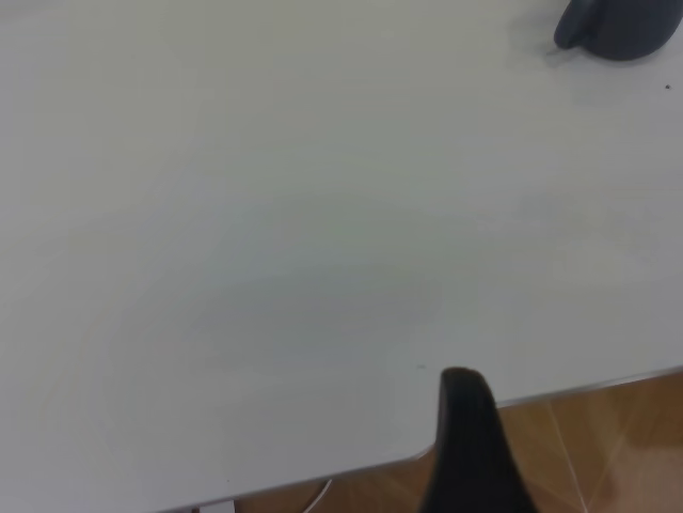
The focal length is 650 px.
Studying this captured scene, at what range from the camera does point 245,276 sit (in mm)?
524

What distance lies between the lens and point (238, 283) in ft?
1.712

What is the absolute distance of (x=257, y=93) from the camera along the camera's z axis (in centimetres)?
60.2

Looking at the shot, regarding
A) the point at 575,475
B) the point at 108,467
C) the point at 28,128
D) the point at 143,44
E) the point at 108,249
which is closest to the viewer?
the point at 108,467

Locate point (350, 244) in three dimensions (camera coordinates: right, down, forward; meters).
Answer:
(0.001, -0.017, 0.535)

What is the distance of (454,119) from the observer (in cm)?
58.6

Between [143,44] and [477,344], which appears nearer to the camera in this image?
[477,344]

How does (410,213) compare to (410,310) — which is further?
(410,213)

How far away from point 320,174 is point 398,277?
117mm

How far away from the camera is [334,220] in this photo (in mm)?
545

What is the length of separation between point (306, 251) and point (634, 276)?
260mm

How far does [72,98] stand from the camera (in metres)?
0.602

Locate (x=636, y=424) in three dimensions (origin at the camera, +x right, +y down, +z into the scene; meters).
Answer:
(0.629, 0.351, 1.444)

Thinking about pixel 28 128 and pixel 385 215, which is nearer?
pixel 385 215

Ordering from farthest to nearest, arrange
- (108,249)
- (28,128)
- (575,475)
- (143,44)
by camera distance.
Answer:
(575,475) → (143,44) → (28,128) → (108,249)

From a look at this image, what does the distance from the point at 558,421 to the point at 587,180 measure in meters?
1.018

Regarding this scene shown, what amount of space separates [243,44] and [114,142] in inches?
6.08

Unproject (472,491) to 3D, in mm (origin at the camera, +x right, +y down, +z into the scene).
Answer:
(16, 30, 86)

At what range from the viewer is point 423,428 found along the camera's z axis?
47.1 cm

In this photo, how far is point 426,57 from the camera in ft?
2.023

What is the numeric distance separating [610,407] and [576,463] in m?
0.150

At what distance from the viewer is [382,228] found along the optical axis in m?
0.541

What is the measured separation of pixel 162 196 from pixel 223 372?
16.7 centimetres
